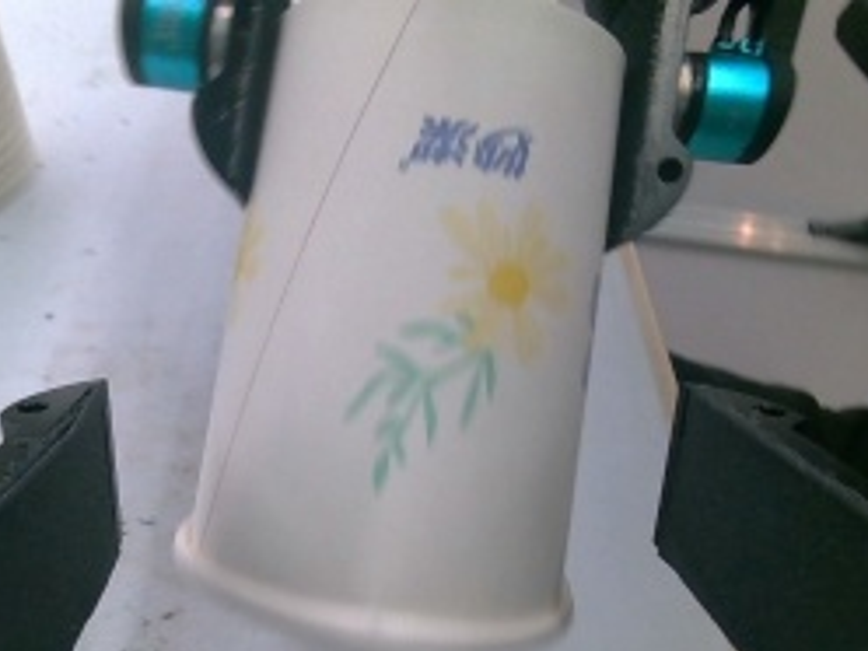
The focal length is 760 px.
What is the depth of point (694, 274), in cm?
106.6
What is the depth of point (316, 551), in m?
0.096
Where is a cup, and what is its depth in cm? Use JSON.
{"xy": [421, 351], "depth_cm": 9.5}
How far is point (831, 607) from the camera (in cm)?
7.6
